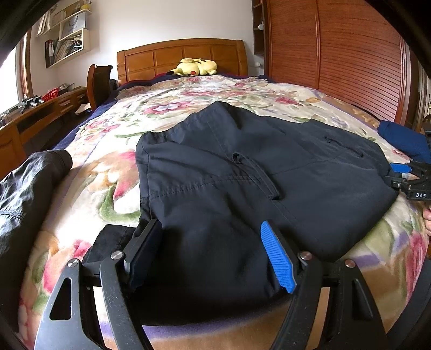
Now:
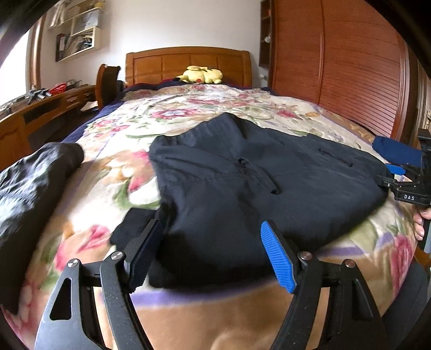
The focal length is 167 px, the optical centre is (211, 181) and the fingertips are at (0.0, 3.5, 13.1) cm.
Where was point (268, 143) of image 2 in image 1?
[267, 132]
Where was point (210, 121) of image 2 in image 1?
[201, 112]
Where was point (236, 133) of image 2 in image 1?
[230, 124]
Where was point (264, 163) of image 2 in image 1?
[263, 157]
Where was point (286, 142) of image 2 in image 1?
[287, 130]
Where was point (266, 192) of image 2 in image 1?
[265, 197]
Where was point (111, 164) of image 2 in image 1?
[97, 169]
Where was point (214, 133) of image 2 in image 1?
[205, 125]
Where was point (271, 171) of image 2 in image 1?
[271, 168]
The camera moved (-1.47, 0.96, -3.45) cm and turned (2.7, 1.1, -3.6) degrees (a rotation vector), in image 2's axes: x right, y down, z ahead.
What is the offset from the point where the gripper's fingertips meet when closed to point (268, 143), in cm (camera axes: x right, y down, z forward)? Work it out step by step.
In image 1: (267, 132)
Lens distortion: small
Without the rotation = (267, 132) rotated by (-2.7, -1.1, 3.6) degrees = (265, 144)
Parallax in x = 265 - 268 = -3 px, too small to triangulate
Depth: about 26.1 cm
Right of the camera: about 9.6 cm
Down from the camera: about -6.3 cm
From the fingertips = (right, down, depth) - fingertips = (9.6, -6.3, 26.1) - (0.0, 3.5, 13.1) = (9.6, -9.8, 13.0) cm
Between the fingers? no
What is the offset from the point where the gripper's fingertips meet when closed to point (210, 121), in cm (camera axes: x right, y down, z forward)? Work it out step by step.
In image 1: (201, 112)
Lens distortion: small
Without the rotation = (201, 112) rotated by (-2.7, -1.1, 3.6) degrees = (202, 120)
Parallax in x = 202 - 210 = -8 px, too small to triangulate
Depth: about 31.3 cm
Right of the camera: about -0.1 cm
Down from the camera: about -11.8 cm
From the fingertips = (right, down, depth) - fingertips = (-0.1, -11.8, 31.3) - (0.0, 3.5, 13.1) = (-0.1, -15.3, 18.2) cm
Between the fingers? no
